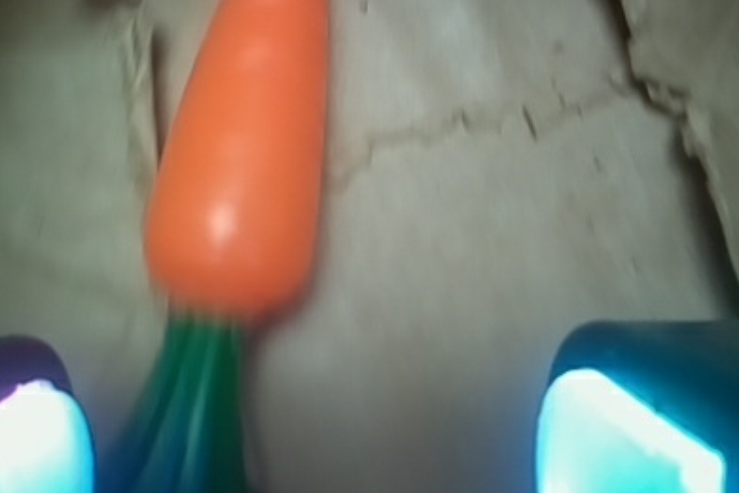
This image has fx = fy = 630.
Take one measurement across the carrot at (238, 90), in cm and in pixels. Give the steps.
Actual size ~ 2.5 cm
Opposite edges: (188, 85), (325, 100)
Size in the image = sqrt((325 - 188)**2 + (100 - 85)**2) = 138 px
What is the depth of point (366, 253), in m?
0.123
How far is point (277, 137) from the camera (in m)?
0.106
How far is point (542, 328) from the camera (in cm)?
12.1
